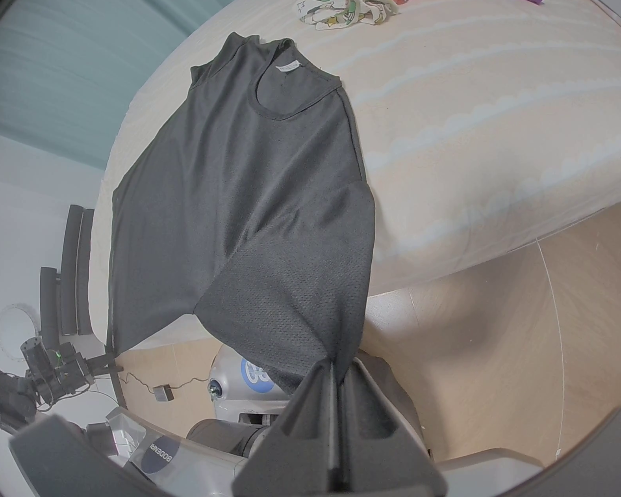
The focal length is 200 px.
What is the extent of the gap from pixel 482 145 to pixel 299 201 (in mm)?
161

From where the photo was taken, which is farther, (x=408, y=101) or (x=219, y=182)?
(x=219, y=182)

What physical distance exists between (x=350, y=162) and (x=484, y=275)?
20.03 inches

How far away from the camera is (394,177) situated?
152 mm

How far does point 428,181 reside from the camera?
0.461ft

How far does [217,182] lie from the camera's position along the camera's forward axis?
0.741 feet

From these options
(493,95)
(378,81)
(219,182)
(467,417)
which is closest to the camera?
(493,95)

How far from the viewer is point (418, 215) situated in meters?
0.146

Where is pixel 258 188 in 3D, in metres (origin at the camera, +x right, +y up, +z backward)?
(-0.053, 0.060, -0.199)

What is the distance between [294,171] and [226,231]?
90 millimetres

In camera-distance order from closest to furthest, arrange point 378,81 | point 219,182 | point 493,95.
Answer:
1. point 493,95
2. point 378,81
3. point 219,182

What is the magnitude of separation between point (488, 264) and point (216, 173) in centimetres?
62.4

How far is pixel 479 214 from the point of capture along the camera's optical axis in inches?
5.08

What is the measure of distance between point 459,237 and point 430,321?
1.390 feet

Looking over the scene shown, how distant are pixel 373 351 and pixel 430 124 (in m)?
0.551

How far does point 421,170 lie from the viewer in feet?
0.468

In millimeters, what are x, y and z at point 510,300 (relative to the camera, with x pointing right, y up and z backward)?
(530, -138, -383)

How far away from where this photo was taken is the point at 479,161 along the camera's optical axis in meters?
0.122

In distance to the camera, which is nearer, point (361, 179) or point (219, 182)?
point (361, 179)

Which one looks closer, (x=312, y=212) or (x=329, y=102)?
(x=312, y=212)

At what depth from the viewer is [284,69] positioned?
225mm

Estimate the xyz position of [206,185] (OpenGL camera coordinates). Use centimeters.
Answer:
(-13.1, 7.8, -23.9)

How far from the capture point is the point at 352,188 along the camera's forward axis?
0.155 m
